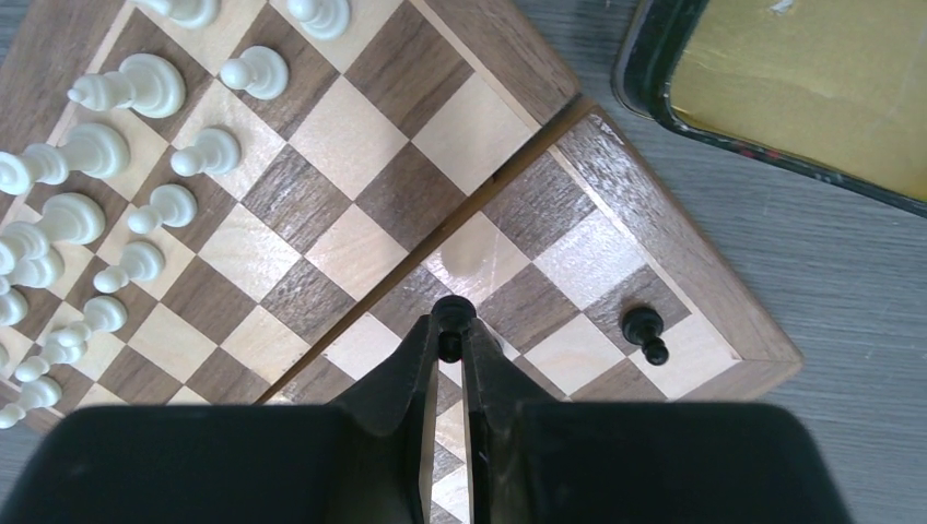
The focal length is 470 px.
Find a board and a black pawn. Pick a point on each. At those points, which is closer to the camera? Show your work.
Board: pixel (417, 98), depth: about 15.2 cm
Black pawn: pixel (642, 322), depth: about 17.8 cm
Depths: 15.2 < 17.8
Answer: board
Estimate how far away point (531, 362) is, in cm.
19.7
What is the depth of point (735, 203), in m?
0.19
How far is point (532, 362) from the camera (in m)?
0.20
